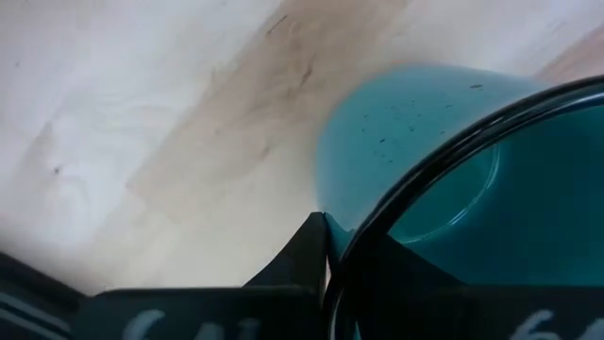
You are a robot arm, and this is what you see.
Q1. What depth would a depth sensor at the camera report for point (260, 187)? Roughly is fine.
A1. Approx. 166 mm.

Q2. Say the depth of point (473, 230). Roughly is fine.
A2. Approx. 148 mm.

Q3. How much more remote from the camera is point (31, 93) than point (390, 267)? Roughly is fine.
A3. Approx. 73 mm.

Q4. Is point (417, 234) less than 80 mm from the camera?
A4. No.

